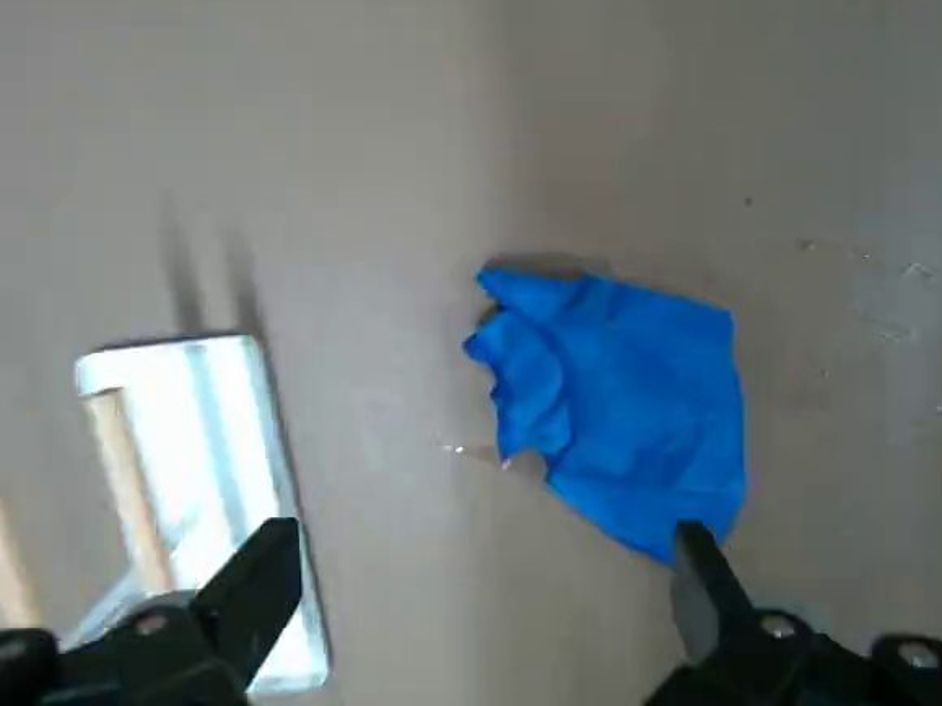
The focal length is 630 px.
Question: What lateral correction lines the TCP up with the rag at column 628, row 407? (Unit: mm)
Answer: 63 to the right

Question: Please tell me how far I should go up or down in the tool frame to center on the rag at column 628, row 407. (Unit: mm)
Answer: 20 down

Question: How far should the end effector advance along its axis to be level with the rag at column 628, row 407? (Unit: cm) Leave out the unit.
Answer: 19.5

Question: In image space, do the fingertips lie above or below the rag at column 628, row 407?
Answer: below

